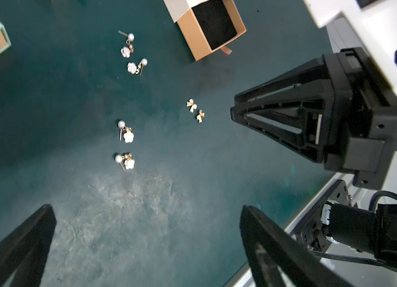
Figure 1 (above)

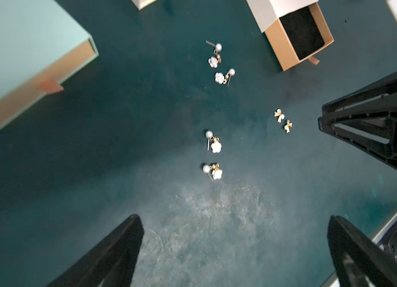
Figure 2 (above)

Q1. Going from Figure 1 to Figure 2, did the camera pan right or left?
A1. Left

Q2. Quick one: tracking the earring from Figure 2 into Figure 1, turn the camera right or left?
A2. Left

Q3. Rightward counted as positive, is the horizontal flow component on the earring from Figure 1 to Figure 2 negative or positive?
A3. Positive

